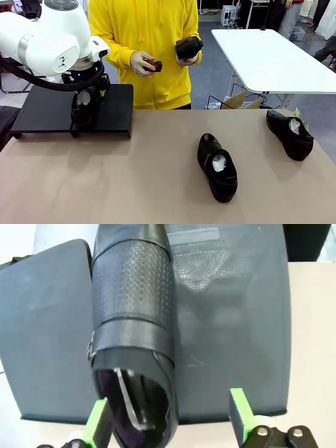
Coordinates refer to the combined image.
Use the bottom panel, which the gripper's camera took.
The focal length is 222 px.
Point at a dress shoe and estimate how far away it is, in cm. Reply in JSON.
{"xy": [132, 303], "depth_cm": 17.5}
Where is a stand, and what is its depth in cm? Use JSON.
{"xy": [233, 310], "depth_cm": 23.2}
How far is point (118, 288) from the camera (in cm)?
18.1
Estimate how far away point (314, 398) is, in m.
0.30
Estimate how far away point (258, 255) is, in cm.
21.2
